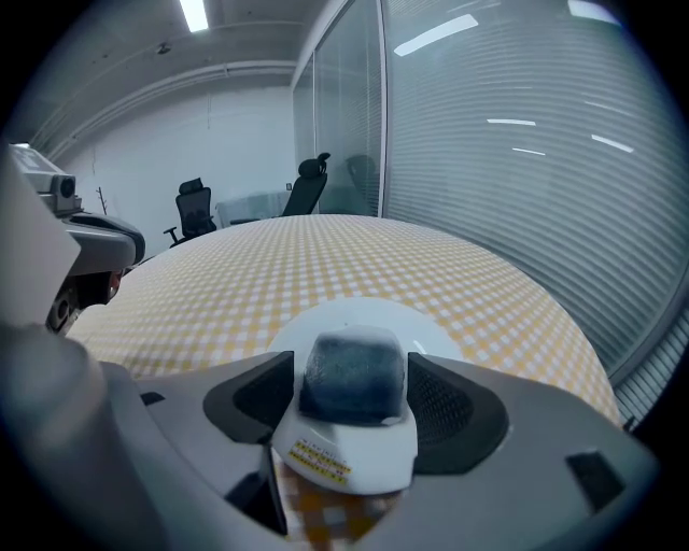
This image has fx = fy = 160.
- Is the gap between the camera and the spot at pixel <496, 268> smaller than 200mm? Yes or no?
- No
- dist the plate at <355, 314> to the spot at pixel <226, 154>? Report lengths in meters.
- Around 3.033m
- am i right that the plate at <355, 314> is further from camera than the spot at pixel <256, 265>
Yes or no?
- No
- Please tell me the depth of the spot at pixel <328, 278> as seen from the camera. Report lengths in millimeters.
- Around 227mm
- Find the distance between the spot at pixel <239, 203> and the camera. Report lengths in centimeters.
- Around 184.4cm
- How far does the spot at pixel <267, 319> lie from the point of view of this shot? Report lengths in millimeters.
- Around 159mm
